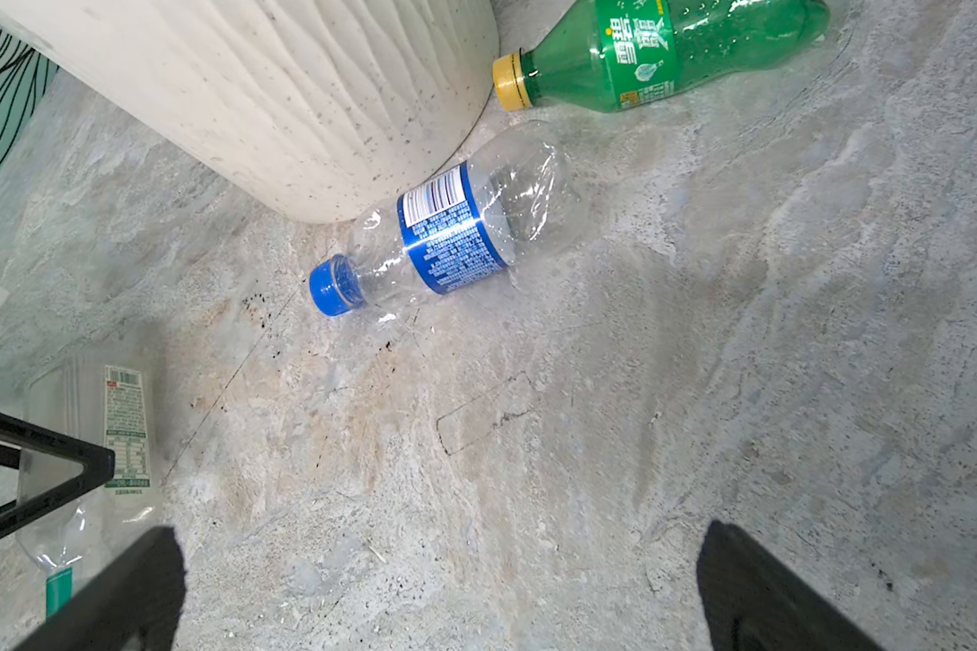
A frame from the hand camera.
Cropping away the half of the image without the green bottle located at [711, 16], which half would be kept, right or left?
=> right
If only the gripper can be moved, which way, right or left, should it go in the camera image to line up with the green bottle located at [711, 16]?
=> right
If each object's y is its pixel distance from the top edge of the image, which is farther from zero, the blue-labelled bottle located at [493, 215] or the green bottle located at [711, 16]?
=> the blue-labelled bottle
